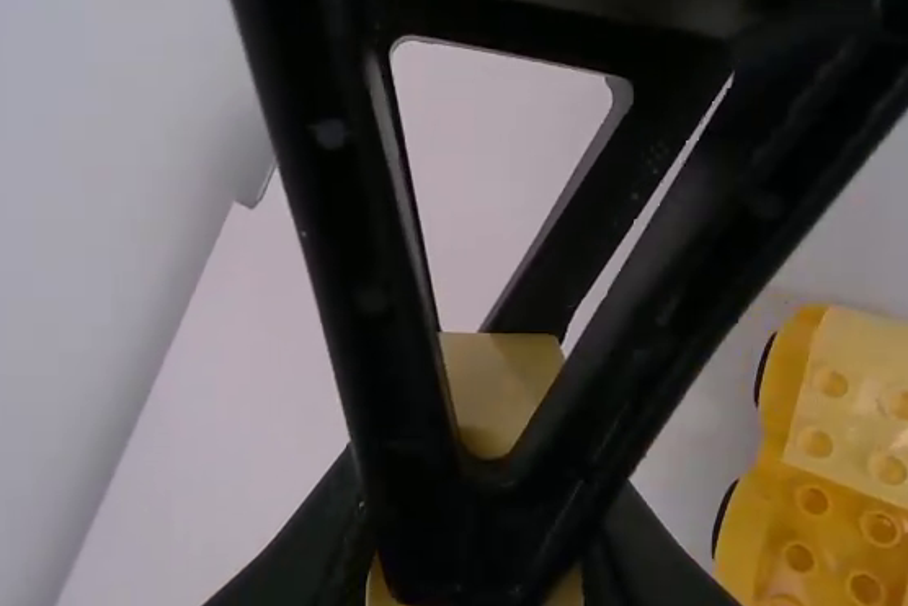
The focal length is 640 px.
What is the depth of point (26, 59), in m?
0.35
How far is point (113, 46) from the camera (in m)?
0.38
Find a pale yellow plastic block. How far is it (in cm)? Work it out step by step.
Position in the image: (881, 374)
Endpoints: (852, 489), (894, 321)
Span in pixels = sqrt((894 - 852)^2 + (489 - 321)^2) = 173 px
Actual span ≈ 4.6 cm
Distance from the camera = focal length * actual span / span in pixels = 640 * 4.6 / 173 = 17.0 cm
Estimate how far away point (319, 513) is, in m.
0.07
